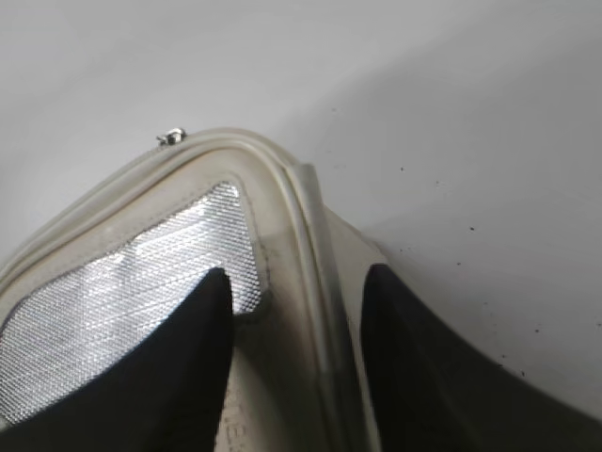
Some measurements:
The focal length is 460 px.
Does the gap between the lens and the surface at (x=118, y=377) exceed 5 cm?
yes

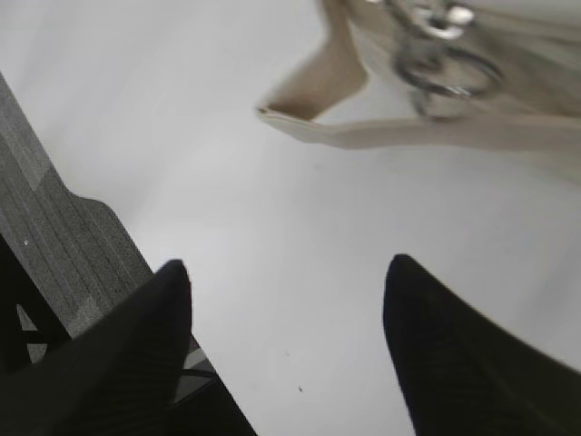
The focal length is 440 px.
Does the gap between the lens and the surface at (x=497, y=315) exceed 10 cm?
yes

